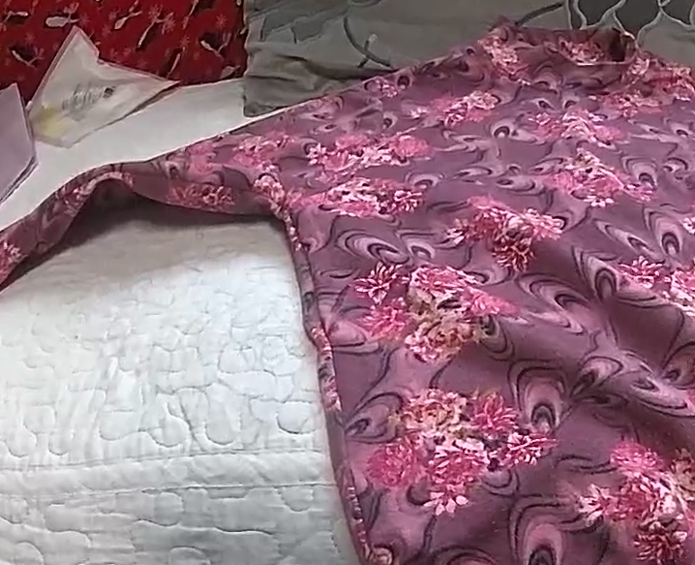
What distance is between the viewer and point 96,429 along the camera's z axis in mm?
279

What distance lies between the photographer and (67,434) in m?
0.281

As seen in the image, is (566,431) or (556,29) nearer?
(566,431)

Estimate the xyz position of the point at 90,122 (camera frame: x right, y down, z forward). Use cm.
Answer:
(-29.3, -19.3, 62.0)

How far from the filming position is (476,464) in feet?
0.723

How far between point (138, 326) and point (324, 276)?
0.111 metres

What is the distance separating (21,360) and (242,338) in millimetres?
155

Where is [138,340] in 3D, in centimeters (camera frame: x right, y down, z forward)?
(-11.5, 2.7, 31.5)

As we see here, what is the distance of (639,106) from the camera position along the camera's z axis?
412 mm

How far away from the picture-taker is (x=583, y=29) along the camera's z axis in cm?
45.0

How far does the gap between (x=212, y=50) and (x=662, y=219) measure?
0.503 m

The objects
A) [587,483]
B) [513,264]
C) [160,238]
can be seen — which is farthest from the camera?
[160,238]

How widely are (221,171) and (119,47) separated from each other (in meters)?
0.380

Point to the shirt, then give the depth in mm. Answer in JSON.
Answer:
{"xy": [634, 382], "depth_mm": 227}

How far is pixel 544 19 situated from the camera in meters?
0.452

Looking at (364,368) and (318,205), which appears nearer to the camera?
(364,368)

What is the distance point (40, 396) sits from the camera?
306 mm

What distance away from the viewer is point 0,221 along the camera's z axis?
52.5 centimetres
